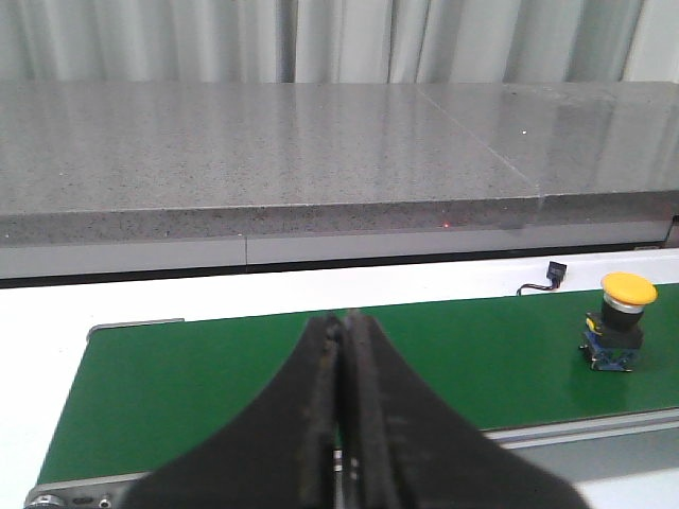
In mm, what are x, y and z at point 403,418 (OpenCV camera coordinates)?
(8, 24, 66)

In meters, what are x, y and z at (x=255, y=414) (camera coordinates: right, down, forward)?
(-0.011, 0.024, 0.068)

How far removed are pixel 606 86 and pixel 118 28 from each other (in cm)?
110.7

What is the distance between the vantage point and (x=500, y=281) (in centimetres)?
65.3

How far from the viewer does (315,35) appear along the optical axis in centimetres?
115.0

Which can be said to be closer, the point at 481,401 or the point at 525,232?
the point at 481,401

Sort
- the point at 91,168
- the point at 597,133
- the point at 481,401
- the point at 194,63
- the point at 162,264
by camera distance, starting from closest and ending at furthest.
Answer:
1. the point at 481,401
2. the point at 162,264
3. the point at 91,168
4. the point at 597,133
5. the point at 194,63

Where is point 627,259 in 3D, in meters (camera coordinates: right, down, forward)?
(0.388, 0.038, 0.708)

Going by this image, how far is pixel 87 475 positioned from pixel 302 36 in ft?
3.274

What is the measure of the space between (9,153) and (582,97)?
1084mm

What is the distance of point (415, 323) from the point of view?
1.515 ft

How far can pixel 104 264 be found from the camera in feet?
2.023

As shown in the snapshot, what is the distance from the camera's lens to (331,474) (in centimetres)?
6.5

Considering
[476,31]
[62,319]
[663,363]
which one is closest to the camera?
[663,363]

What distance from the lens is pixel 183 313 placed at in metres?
0.572

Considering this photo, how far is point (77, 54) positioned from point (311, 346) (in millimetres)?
1190

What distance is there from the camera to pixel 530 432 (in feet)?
1.207

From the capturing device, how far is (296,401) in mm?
71

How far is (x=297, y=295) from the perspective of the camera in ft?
2.006

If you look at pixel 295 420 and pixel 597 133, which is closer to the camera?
pixel 295 420

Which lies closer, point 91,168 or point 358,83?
point 91,168

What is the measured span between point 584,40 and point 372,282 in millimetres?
983

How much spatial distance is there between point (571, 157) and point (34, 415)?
741 mm
